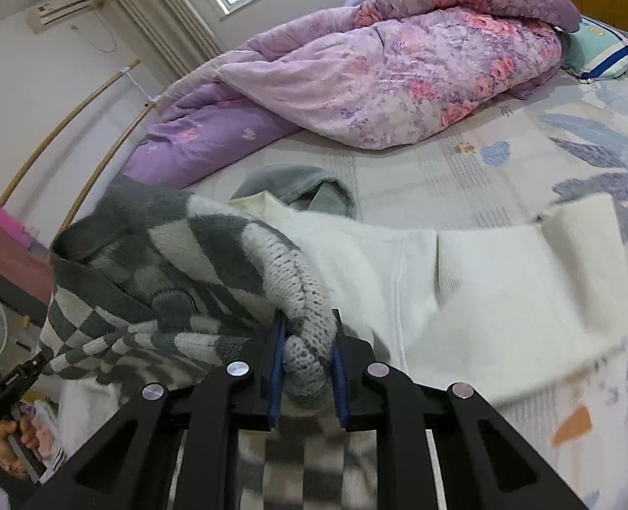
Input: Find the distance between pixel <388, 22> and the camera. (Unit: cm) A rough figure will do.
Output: Approximately 47 centimetres.
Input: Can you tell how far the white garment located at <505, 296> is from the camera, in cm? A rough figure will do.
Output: Approximately 23 centimetres.
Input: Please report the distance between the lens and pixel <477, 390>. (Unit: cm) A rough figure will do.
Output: Approximately 20 centimetres.
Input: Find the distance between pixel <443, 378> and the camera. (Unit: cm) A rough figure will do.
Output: Approximately 22 centimetres.
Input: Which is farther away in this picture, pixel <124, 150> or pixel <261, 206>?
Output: Pixel <124, 150>.
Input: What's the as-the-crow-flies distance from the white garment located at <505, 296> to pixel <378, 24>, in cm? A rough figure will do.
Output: Approximately 65 centimetres.
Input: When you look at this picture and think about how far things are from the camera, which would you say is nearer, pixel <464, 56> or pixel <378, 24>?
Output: Pixel <464, 56>.
